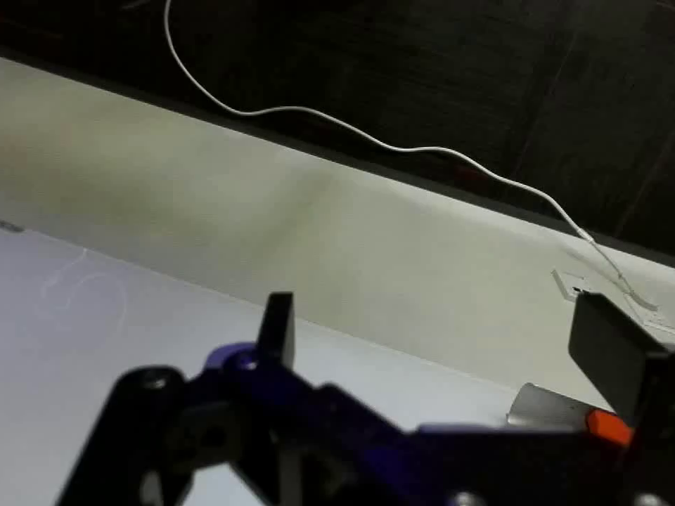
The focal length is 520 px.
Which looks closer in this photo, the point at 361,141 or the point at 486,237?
the point at 486,237

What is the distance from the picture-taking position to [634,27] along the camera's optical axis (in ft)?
3.80

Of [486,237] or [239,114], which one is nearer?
[486,237]

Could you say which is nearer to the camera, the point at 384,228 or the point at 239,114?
the point at 384,228

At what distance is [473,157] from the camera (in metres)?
1.34

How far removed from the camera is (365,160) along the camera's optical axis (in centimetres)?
137.7

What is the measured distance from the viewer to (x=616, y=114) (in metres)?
1.24

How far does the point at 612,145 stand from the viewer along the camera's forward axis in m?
1.27

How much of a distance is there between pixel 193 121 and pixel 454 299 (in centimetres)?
85.1

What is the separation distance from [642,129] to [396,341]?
3.175 feet

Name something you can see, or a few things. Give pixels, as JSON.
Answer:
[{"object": "eraser", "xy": [609, 426]}, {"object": "white cable", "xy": [400, 150]}]

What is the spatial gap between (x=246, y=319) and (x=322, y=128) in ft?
2.77

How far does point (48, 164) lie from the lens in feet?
2.85

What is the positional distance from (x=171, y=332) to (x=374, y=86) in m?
0.93

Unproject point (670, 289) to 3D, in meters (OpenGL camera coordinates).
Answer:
(0.722, -0.080, -1.126)

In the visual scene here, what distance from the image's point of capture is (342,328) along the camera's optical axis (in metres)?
0.66

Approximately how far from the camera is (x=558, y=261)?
1104 millimetres

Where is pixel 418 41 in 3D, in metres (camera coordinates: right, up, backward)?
(0.194, 0.505, -1.237)
